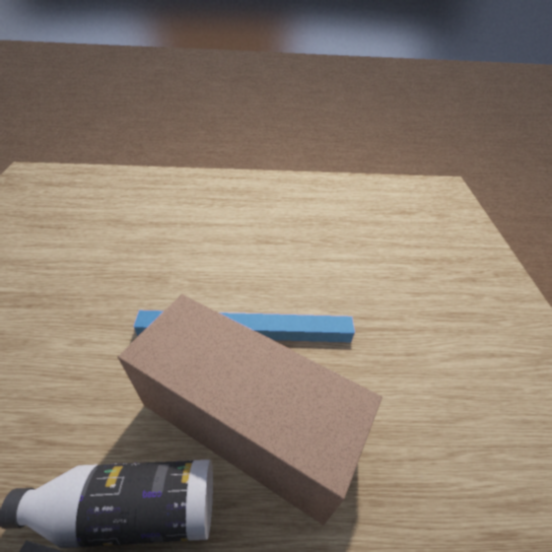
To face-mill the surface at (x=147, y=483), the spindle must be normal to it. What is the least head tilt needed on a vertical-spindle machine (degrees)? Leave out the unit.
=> 13
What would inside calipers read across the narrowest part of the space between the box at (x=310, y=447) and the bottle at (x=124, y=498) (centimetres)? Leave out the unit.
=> 1.3
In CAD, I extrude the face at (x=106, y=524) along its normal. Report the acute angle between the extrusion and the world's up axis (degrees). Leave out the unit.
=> 41
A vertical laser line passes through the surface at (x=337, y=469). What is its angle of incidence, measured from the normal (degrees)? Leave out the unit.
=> 0
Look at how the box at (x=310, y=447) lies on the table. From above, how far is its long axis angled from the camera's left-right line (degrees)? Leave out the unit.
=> 30
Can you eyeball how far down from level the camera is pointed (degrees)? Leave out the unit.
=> 46
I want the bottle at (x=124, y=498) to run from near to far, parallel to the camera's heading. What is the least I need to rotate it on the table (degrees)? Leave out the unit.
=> 84
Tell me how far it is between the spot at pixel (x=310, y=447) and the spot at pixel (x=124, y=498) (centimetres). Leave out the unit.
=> 16.0
